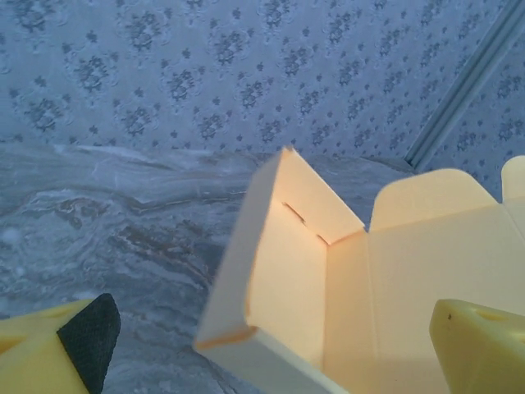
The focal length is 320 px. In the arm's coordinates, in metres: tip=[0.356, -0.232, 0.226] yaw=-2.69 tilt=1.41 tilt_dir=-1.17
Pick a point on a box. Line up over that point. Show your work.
Box: at (345, 287)
Going straight down, the gripper lands: below the picture
Error right in the picture ≈ 0.093 m
Error up in the picture ≈ 0.110 m
Picture right, in the arm's axes = (cos(yaw), sin(yaw)) = (cos(-2.69), sin(-2.69)) = (-0.900, -0.436)
Picture up, in the arm's axes = (-sin(yaw), cos(yaw)) = (0.436, -0.900)
Move = error right · picture right + error up · picture up = 0.093 · (-0.900, -0.436) + 0.110 · (0.436, -0.900) = (-0.036, -0.140) m
Target = tip + move = (0.356, -0.232) + (-0.036, -0.140) = (0.320, -0.372) m
Distance to move = √((-0.036)² + (-0.140)²) = 0.145 m
Lined up to begin with (within 0.02 m)? 0.145 ≥ 0.02, so no
